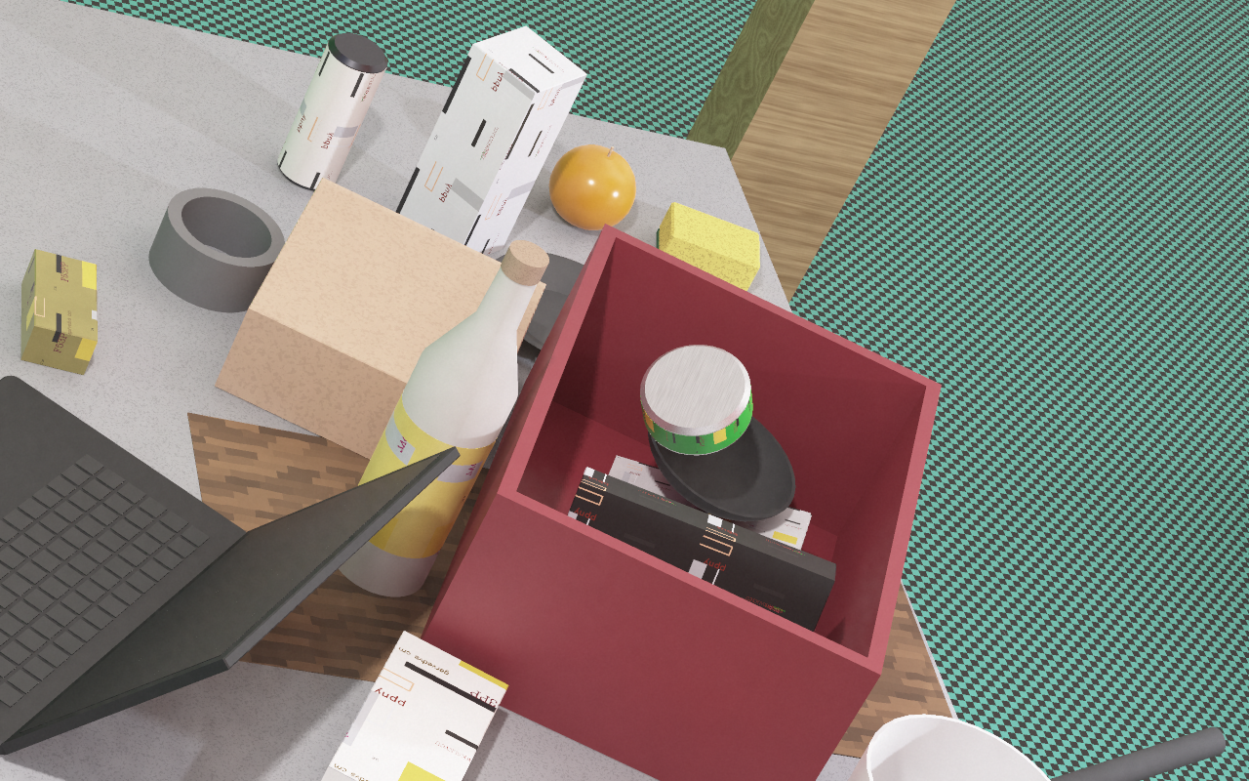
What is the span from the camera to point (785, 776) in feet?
8.116

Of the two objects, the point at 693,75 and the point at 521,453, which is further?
the point at 693,75

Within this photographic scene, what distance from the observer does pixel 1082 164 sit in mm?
4944

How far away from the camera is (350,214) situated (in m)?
2.755

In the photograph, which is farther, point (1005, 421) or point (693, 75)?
point (693, 75)

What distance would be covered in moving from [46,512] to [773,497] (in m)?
0.598

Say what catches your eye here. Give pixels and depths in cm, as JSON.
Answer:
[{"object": "can", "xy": [332, 110], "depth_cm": 285.9}, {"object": "box", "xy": [59, 312], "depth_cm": 257.7}]

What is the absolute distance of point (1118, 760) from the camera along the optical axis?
8.404 feet

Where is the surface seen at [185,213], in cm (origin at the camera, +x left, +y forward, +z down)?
(35.3, 274.8, -14.2)

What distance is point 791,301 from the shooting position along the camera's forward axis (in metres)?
4.323

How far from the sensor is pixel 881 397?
2.749m

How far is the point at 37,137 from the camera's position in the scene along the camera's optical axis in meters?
2.807

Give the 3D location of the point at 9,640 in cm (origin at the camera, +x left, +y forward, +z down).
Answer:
(41.6, 231.3, 16.9)

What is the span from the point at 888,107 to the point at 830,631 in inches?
61.54

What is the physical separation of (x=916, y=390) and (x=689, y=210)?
405 mm

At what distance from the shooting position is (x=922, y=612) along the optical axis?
391.3cm

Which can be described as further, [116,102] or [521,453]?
[116,102]

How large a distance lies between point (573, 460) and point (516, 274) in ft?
1.288
